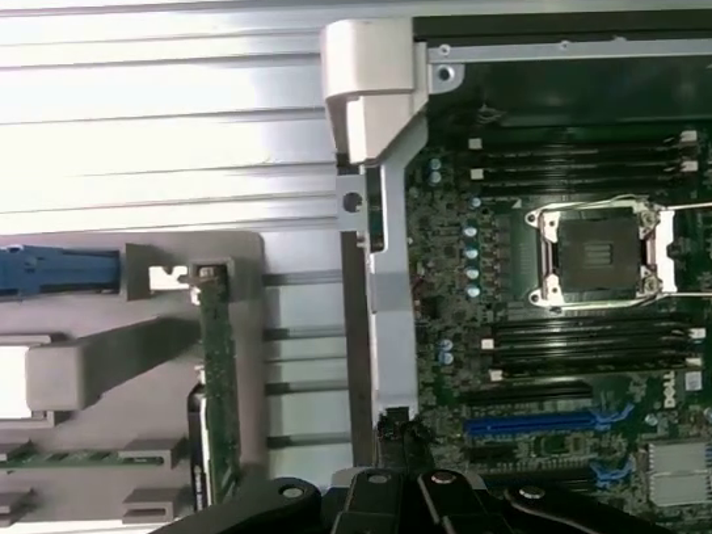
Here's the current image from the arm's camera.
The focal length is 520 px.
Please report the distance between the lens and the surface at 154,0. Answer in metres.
0.380 metres.
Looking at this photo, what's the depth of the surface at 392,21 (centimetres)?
20.9 centimetres.
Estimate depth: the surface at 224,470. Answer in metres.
0.320 metres.
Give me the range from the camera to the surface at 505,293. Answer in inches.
14.0 inches.
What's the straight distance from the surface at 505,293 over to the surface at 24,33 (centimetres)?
39.1 centimetres.
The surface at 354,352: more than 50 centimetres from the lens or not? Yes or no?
No.
